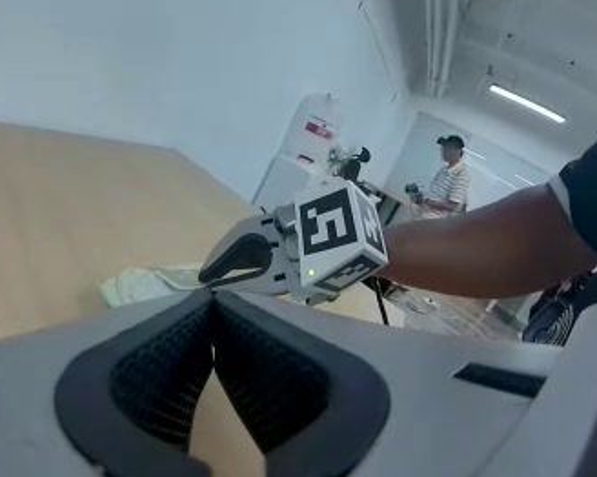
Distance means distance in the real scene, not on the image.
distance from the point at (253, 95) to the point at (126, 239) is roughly 1.121 m
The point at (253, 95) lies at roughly 1.261 m from the camera.
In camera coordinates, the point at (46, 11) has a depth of 0.329 m.
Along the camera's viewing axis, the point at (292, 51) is 1.308 m out.
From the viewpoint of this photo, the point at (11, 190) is 0.301 m away.
